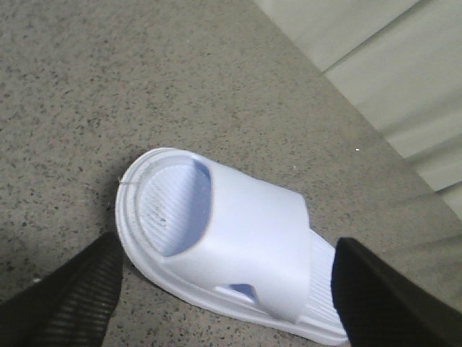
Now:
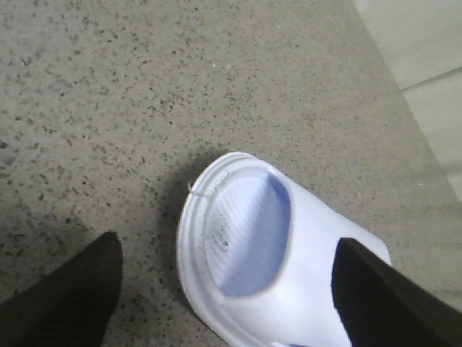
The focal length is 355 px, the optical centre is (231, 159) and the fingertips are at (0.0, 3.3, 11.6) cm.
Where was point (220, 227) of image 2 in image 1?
[155, 207]
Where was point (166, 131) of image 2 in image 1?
[97, 144]
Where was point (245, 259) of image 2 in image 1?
[184, 231]
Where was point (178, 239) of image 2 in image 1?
[116, 221]
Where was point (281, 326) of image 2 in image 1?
[216, 271]
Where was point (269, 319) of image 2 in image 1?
[204, 267]
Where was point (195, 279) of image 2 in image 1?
[137, 247]
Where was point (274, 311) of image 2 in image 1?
[207, 260]
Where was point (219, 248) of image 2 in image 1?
[157, 223]
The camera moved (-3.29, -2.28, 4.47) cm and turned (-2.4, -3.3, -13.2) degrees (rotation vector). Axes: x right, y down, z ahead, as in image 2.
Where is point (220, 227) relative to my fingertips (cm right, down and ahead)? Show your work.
Same point in image 1: (155, 207)
Lens distortion: small
Corrected for the turn = (155, 207) rotated by (2.4, 3.3, 13.2) degrees = (169, 176)
Parallax in x = 169 - 220 = -51 px
Pixels from centre = 169 - 231 = -62 px
Depth = (focal length × move right - pixels from centre × move ahead) / parallax = (355 × (-3.29) - (-62) × 4.47) / (-51) = (-1167.95 - (-277.14)) / (-51) = -890.81 / (-51) = 17.5 cm
Right of the camera = (x - centre x) × depth / focal length = (220 - 231) × 17.5 / 355 = -0.5 cm
Down from the camera = (y - centre y) × depth / focal length = (227 - 159) × 17.5 / 355 = 3.4 cm
Offset = (right, down, depth) - fingertips = (-0.5, 3.4, 17.5) - (0.0, 3.3, 11.6) = (-0.5, 0.1, 5.9) cm
Between the fingers? no
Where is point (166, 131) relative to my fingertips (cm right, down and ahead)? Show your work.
Same point in image 1: (97, 144)
Lens distortion: small
Corrected for the turn = (97, 144) rotated by (2.4, 3.3, 13.2) degrees = (128, 102)
Parallax in x = 128 - 166 = -38 px
Pixels from centre = 128 - 231 = -103 px
Depth = (focal length × move right - pixels from centre × move ahead) / parallax = (355 × (-3.29) - (-103) × 4.47) / (-38) = (-1167.95 - (-460.41)) / (-38) = -707.54 / (-38) = 18.6 cm
Right of the camera = (x - centre x) × depth / focal length = (166 - 231) × 18.6 / 355 = -3.4 cm
Down from the camera = (y - centre y) × depth / focal length = (131 - 159) × 18.6 / 355 = -1.5 cm
Offset = (right, down, depth) - fingertips = (-3.4, -1.5, 18.6) - (0.0, 3.3, 11.6) = (-3.4, -4.8, 7.0) cm
Between the fingers? no
